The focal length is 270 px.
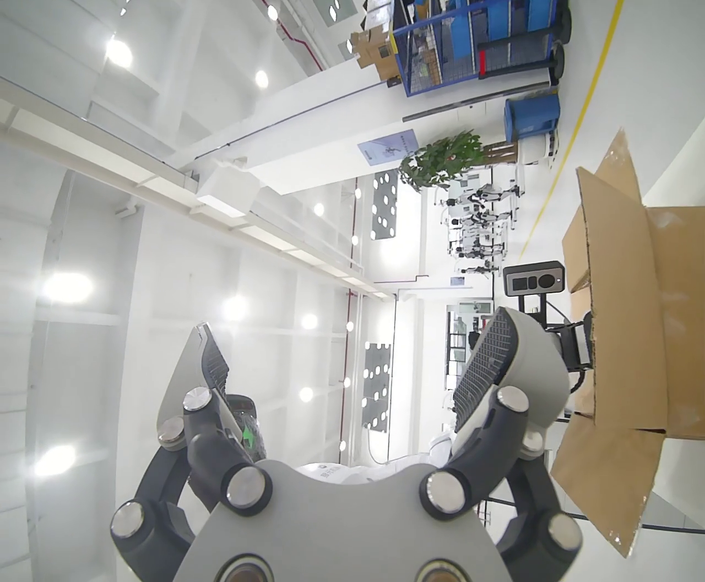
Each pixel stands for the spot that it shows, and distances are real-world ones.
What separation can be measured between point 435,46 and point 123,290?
6.461 m

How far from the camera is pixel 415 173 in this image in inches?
130.94

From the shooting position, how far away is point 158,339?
5.353 metres

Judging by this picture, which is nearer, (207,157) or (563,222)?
(563,222)

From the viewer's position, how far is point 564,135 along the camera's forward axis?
8.651 ft

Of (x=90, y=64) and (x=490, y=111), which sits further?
(x=90, y=64)

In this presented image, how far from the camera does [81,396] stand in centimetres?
470.7

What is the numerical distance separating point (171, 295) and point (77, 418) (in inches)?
104.43

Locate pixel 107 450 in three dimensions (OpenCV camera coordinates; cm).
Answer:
(-443.2, 289.9, 477.3)

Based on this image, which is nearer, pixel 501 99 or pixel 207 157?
pixel 501 99

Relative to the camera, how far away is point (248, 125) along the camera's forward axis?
468.4 centimetres

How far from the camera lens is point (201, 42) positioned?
5.924 m

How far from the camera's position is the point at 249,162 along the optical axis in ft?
14.972

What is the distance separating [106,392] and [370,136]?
6484 mm

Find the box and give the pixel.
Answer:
[623,308]

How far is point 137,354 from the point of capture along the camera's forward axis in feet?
16.639

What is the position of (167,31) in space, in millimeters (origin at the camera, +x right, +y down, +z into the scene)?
(-4289, -6265, 5803)

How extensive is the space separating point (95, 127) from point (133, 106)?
2.468m
